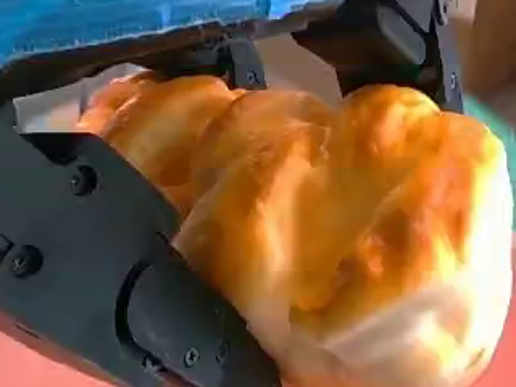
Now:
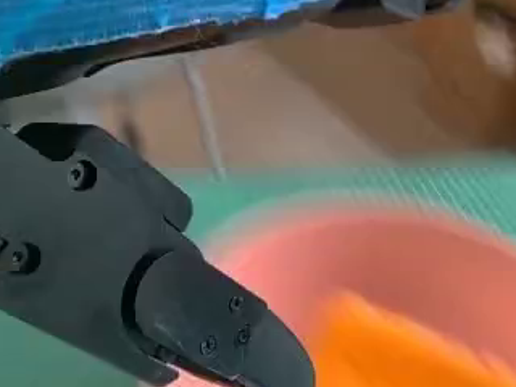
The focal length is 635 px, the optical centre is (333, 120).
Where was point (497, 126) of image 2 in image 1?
[473, 82]
